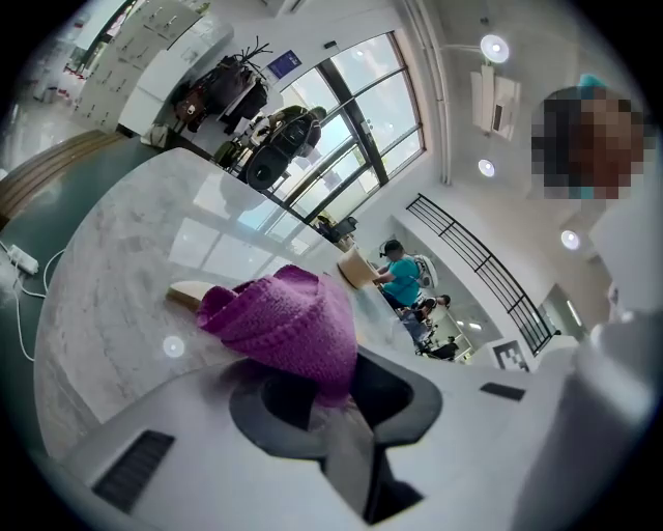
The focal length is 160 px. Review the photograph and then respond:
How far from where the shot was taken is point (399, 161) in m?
3.982

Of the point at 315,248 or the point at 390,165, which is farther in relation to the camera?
the point at 390,165

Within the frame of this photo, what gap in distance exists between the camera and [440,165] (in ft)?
13.764

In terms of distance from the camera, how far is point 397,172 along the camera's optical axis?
4.125 metres

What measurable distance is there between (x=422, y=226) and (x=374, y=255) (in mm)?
2012

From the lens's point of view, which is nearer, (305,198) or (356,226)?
(305,198)

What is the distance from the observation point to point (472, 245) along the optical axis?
356.8 cm

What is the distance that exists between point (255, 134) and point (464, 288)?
225.37 inches

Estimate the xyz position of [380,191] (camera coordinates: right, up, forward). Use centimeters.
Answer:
(151.4, 212.7, 424.1)

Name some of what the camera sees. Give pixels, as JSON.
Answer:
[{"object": "bunched purple cloth", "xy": [292, 324]}]

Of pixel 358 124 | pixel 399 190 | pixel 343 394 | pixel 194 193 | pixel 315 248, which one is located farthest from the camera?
pixel 399 190

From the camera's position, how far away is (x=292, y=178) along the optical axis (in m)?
3.085

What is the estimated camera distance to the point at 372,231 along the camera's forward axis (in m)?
5.152

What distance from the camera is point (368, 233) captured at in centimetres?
515.3

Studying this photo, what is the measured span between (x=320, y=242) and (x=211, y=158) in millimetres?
2611

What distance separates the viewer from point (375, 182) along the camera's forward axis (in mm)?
4199

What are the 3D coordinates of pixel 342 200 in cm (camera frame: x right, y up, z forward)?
(36.5, 175.2, 416.8)

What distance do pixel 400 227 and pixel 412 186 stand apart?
149.4 centimetres
